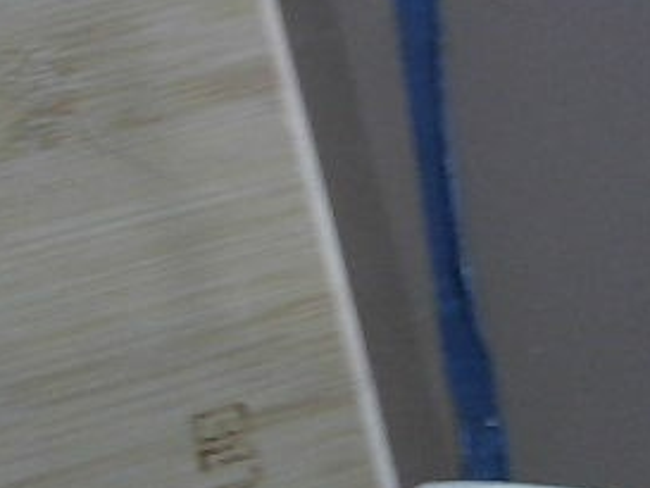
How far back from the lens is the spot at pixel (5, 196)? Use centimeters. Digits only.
19.8

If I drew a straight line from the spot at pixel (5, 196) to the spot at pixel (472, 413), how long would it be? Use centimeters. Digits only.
9.3

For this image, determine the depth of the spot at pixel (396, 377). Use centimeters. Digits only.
21.0

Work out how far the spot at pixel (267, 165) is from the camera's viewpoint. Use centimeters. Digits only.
19.7

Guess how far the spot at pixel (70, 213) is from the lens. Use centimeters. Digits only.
19.7

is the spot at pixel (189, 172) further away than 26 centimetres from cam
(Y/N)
N

